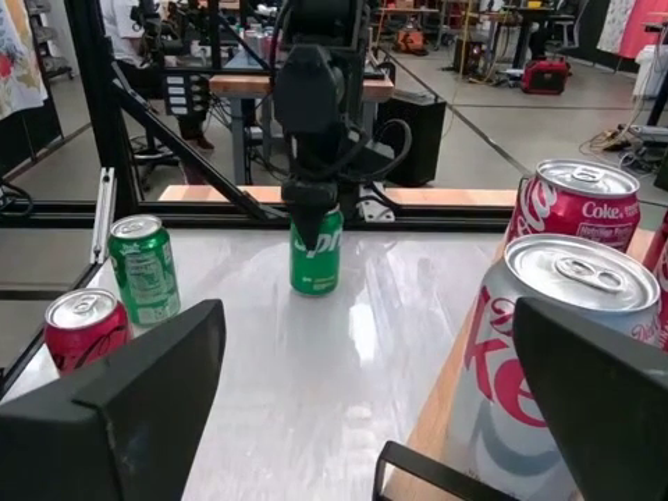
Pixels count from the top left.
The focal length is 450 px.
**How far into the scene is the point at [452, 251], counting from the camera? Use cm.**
74.6 centimetres

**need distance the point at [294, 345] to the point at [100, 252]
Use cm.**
37.3 centimetres

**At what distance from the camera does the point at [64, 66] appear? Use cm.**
487.1 centimetres

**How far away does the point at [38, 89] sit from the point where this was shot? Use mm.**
3478 millimetres

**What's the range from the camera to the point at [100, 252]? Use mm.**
700 millimetres

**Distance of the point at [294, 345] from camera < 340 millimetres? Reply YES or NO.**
NO

